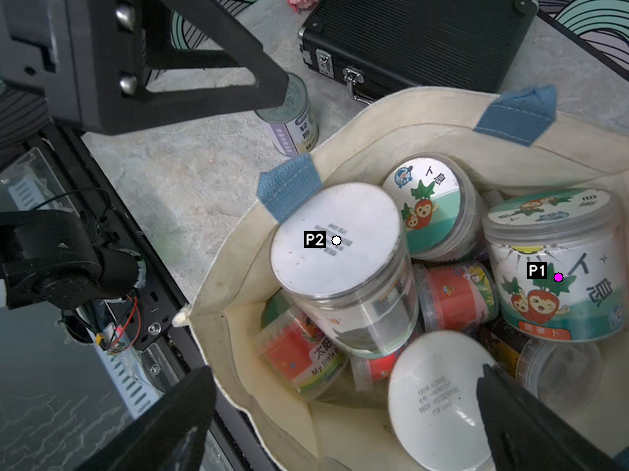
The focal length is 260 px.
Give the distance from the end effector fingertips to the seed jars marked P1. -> 16.8 cm.
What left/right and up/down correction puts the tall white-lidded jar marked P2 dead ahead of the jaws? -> Left: 0.7 cm, up: 1.3 cm.
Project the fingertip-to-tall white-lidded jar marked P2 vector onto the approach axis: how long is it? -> 7.8 cm.
